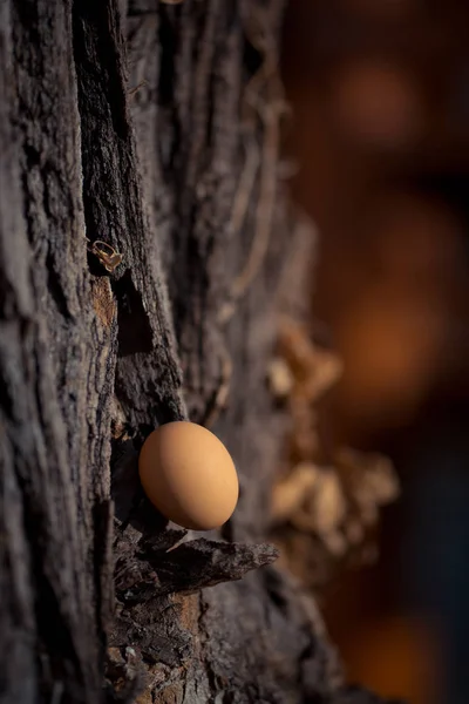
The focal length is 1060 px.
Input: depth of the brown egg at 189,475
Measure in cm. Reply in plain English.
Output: The depth of the brown egg at 189,475 is 43.1 centimetres.
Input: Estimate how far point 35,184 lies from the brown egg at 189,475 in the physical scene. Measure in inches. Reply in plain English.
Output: In the real scene, the brown egg at 189,475 and point 35,184 are separated by 5.2 inches, point to point.
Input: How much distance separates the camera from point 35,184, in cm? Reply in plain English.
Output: Point 35,184 appears at a camera distance of 41.3 centimetres.
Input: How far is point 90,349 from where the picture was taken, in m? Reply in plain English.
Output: The depth of point 90,349 is 0.431 metres.
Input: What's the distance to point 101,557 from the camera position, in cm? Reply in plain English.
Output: Point 101,557 has a depth from the camera of 41.1 centimetres.
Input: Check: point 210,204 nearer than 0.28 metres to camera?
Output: No.
